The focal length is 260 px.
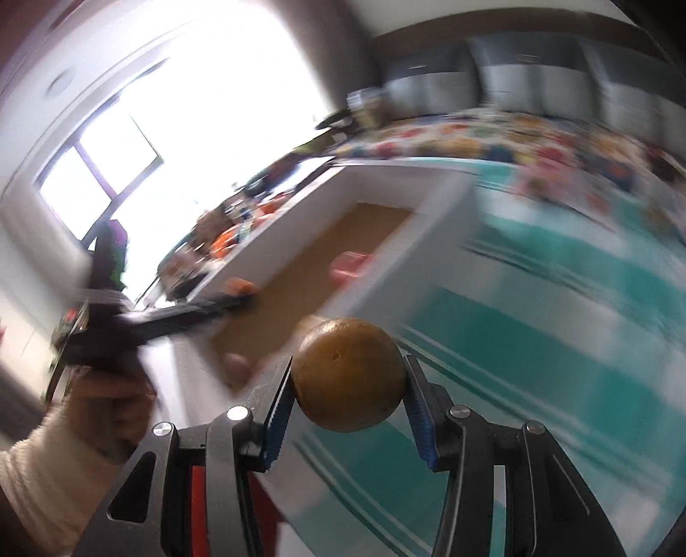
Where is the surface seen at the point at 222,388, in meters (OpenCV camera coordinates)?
(-0.186, 0.140, 0.346)

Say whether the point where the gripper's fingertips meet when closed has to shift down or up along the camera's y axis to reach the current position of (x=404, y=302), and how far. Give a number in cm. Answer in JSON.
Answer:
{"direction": "up", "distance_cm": 2.8}

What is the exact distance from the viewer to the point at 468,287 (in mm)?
321

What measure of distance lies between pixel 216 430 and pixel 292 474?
255 mm

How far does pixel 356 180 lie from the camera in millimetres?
527

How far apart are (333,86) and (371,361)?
6.048 ft

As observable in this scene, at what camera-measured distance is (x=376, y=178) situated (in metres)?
0.477

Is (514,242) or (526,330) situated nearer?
(526,330)

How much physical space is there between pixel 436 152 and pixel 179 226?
287.3 centimetres

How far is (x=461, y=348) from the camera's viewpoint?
0.275m

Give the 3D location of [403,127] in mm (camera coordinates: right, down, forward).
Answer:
(288, -857, 1128)

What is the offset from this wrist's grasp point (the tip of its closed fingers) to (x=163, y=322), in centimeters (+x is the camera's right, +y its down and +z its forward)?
(-12.6, -1.8, 1.9)

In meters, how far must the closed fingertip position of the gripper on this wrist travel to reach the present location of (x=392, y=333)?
0.198

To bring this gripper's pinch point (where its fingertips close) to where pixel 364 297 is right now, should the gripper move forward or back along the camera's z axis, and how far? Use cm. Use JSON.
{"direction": "forward", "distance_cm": 12.5}

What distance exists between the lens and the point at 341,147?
1.269 meters

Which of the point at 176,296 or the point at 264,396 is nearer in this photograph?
the point at 264,396

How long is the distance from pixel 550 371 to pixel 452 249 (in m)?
0.198

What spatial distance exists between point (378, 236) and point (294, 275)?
172mm

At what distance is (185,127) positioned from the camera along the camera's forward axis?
2.059 meters

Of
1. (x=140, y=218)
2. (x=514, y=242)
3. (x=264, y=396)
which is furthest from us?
(x=140, y=218)

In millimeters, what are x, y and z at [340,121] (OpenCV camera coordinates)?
(-38, -1020, 1315)

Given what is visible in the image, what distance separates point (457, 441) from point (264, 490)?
30.3cm

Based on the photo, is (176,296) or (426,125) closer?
(176,296)

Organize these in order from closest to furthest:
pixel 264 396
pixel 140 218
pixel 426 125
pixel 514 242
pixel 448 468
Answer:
pixel 448 468 → pixel 264 396 → pixel 514 242 → pixel 426 125 → pixel 140 218

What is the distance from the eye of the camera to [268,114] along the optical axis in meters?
2.515

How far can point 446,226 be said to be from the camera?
0.981 feet

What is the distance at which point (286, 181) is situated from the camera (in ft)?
3.771
